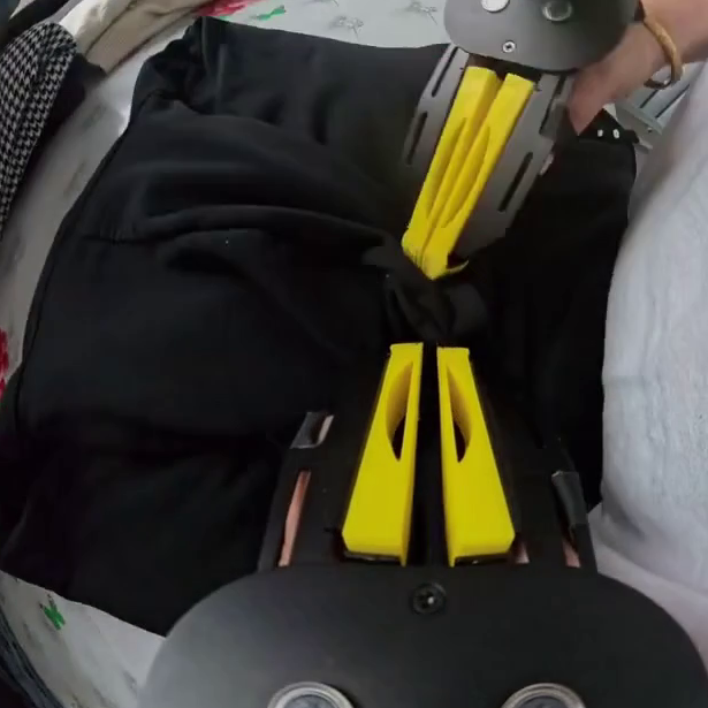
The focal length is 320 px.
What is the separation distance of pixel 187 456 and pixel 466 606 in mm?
213

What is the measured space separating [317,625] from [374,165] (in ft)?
0.818

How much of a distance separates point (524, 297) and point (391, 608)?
227 millimetres

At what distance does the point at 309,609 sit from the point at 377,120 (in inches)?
11.18

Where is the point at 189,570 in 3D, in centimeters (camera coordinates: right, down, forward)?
(-13.0, 15.3, 19.5)

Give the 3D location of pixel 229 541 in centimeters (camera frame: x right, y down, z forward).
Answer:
(-9.1, 12.5, 19.7)

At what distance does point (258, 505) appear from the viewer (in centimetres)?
20.0

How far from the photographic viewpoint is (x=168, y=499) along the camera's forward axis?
203mm

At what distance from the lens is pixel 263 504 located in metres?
0.201

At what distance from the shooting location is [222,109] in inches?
10.05

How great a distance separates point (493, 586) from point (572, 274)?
0.262 meters

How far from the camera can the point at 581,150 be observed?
0.804ft

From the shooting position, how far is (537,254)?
0.739 ft

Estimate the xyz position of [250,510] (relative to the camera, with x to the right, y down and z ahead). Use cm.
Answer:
(-7.3, 10.2, 19.9)

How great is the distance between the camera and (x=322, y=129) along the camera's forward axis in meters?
0.222

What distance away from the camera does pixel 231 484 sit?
20.2cm

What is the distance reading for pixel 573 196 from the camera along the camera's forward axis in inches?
9.31

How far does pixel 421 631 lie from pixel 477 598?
0.037 feet
